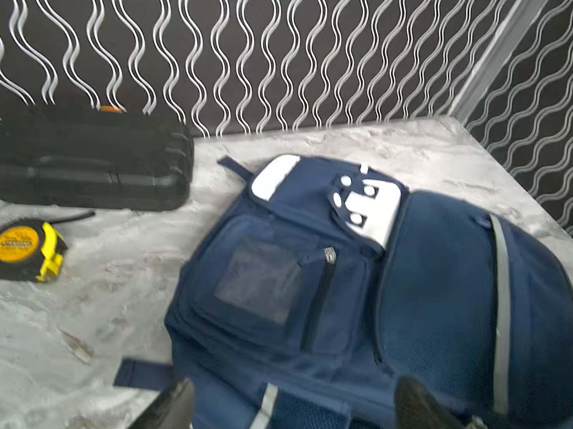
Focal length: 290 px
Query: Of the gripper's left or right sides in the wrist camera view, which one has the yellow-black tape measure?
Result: left
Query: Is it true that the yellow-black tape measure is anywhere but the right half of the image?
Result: yes
